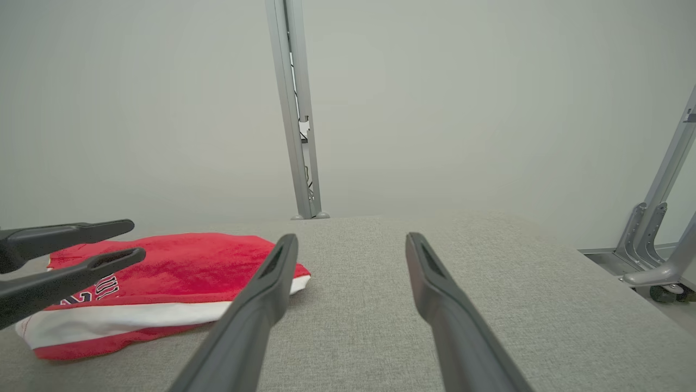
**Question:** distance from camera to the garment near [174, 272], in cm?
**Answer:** Approximately 25.8 centimetres.

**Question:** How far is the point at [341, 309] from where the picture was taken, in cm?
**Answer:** Approximately 26.1 centimetres.

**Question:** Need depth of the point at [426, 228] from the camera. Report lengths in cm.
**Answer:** Approximately 41.3 centimetres.

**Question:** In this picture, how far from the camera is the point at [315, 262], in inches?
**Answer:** Approximately 13.1 inches.

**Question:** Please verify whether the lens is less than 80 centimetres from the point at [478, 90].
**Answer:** Yes.

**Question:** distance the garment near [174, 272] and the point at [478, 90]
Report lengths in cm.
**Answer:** Approximately 71.4 centimetres.

